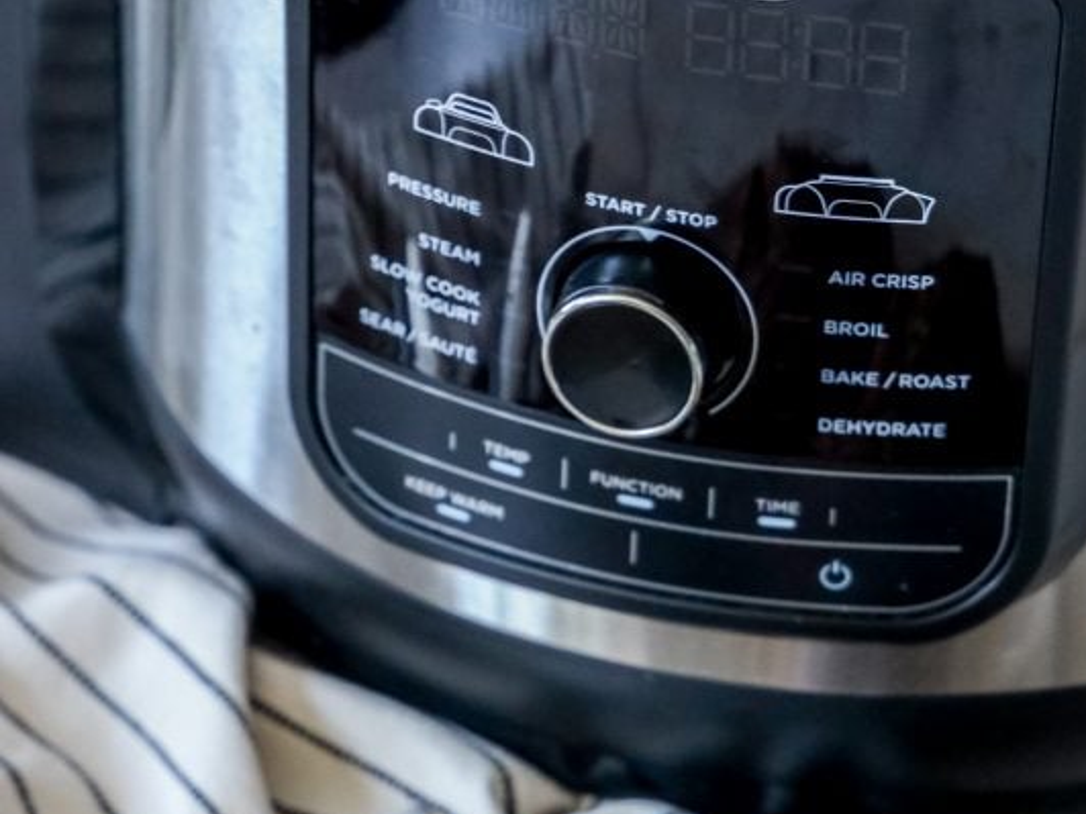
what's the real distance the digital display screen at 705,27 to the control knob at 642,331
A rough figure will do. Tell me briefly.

Straight-line distance, the digital display screen at 705,27 to the control knob at 642,331: 6 cm.

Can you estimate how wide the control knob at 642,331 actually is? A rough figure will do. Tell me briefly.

The control knob at 642,331 is approximately 4 cm in width.

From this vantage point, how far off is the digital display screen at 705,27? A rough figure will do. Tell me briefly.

Looking through the camera, the digital display screen at 705,27 is about 79 cm away.

